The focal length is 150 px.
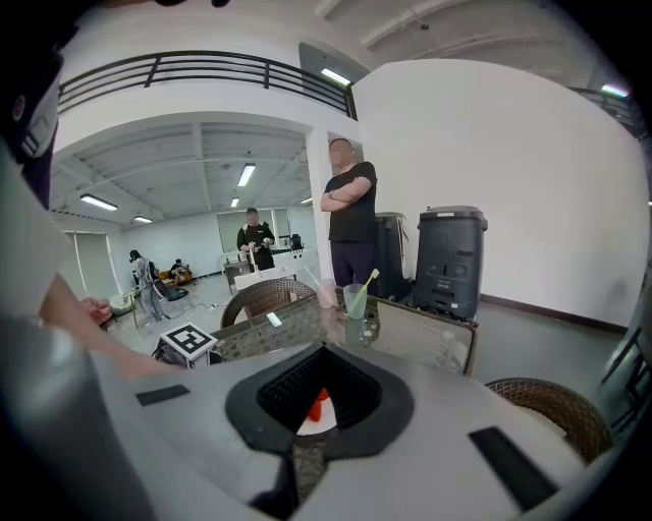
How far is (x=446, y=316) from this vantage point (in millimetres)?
1073

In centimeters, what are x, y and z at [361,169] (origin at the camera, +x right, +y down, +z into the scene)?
(23.2, -64.3, 90.9)

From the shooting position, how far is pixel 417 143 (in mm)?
1424

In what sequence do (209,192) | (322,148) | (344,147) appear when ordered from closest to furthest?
1. (344,147)
2. (322,148)
3. (209,192)

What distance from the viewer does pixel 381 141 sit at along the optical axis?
5.860ft

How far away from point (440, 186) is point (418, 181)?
0.286 m

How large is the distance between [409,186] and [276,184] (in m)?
3.499

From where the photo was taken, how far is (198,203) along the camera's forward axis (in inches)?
141.97

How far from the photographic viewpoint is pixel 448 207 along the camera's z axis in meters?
1.016

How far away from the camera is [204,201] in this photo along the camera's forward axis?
368.3 centimetres

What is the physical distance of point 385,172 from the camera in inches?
74.00

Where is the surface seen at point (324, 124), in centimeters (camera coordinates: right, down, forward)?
(-2.2, -189.6, 162.6)

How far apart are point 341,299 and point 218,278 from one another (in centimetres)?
506.8

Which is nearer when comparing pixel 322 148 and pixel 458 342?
pixel 458 342

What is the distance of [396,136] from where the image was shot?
5.213 feet

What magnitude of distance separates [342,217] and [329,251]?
91.7cm

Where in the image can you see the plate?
(318, 420)

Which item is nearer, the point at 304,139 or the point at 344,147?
the point at 344,147
